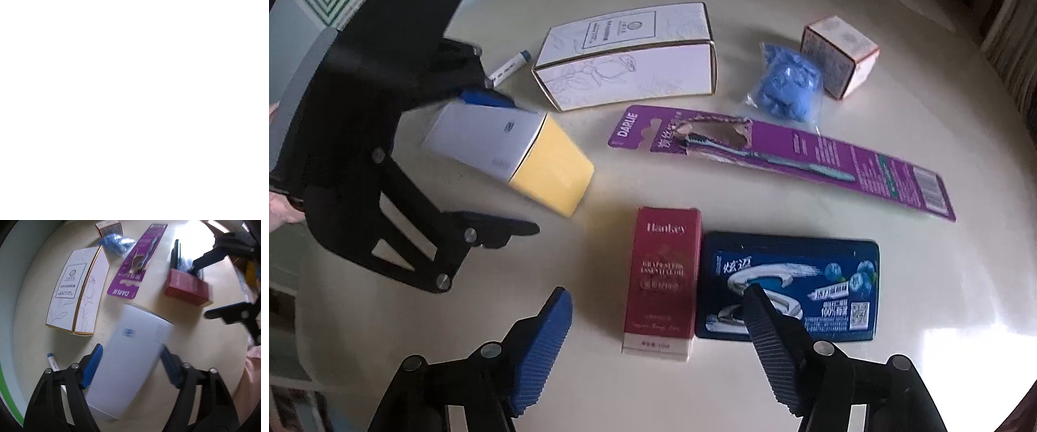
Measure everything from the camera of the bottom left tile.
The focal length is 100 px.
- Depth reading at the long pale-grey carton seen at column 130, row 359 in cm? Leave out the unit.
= 6.3
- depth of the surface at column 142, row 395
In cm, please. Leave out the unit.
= 10.9
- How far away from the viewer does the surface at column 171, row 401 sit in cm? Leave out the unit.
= 10.4
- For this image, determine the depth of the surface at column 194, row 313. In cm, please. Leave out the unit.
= 12.1
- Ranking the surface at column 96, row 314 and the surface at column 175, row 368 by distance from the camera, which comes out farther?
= surface at column 96, row 314
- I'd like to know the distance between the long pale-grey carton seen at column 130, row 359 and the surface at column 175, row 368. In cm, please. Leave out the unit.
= 4.0
